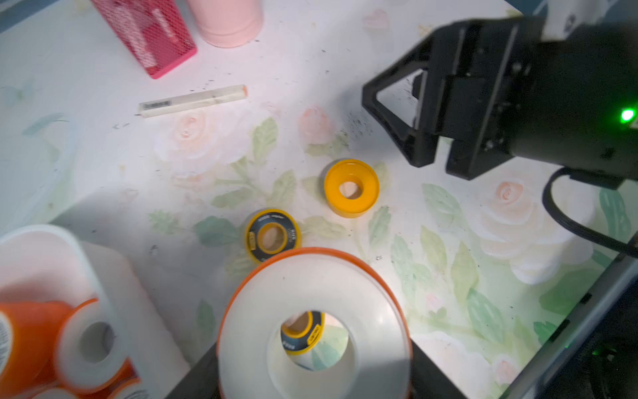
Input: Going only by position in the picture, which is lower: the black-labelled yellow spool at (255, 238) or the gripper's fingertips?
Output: The gripper's fingertips are lower in the picture.
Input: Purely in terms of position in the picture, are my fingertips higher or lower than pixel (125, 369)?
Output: In the picture, the fingertips appear higher than pixel (125, 369).
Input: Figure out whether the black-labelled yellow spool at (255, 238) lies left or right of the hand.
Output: The black-labelled yellow spool at (255, 238)? left.
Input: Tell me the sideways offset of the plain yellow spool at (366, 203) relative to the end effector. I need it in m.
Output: Just about 0.055 m to the right.
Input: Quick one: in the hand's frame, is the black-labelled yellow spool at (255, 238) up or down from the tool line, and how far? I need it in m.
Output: Move the gripper 0.031 m down.
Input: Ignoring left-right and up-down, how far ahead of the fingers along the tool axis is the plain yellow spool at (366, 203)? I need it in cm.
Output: Still 14.2 cm.
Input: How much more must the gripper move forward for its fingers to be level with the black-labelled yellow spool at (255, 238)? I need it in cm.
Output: About 12.1 cm.
